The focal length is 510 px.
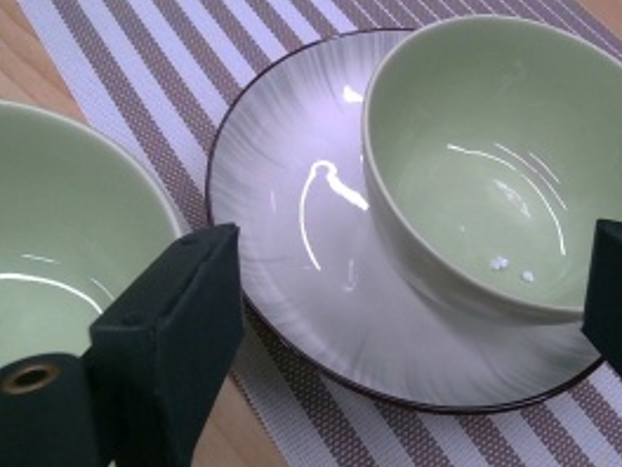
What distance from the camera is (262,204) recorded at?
21.8 centimetres

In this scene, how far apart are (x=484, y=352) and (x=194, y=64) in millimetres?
197

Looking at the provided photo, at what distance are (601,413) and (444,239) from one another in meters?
0.095

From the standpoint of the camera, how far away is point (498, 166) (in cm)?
23.0

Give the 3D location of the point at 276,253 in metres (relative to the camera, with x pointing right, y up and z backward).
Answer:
(-0.013, -0.008, -0.209)

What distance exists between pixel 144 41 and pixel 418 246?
0.660 feet

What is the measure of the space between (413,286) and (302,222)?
58 millimetres

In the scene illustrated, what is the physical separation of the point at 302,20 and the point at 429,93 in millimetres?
113

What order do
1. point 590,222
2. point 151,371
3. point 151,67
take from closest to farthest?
point 151,371
point 590,222
point 151,67

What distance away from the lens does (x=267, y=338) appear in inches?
7.97

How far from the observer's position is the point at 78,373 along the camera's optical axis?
6.5cm

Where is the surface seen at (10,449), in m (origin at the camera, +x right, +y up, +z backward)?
(-0.029, -0.021, -0.055)

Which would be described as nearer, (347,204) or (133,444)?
(133,444)

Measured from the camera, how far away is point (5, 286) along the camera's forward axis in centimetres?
17.5

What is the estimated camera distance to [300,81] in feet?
0.778

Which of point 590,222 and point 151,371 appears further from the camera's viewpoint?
point 590,222

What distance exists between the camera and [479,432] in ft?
0.622

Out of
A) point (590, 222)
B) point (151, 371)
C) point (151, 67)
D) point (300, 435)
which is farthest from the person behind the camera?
point (151, 67)

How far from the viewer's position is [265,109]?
0.227 meters

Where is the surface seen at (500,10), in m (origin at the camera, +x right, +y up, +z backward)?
(0.120, 0.141, -0.307)

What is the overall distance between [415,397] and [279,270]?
0.233 ft

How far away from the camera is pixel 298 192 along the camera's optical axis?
0.226m
